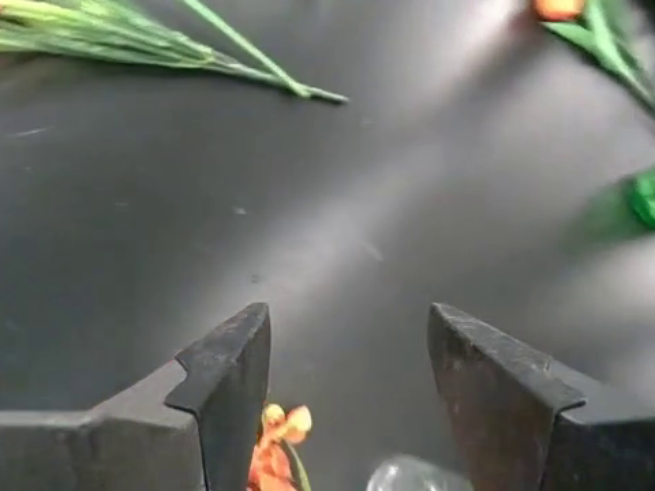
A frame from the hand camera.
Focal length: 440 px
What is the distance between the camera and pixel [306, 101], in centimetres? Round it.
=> Roughly 34 cm
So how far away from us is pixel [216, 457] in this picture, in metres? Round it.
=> Roughly 0.07 m
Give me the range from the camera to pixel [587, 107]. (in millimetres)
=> Roughly 466 mm
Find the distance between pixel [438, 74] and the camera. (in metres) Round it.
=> Roughly 0.40 m
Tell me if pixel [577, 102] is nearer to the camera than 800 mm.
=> Yes
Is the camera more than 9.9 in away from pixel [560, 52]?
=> Yes
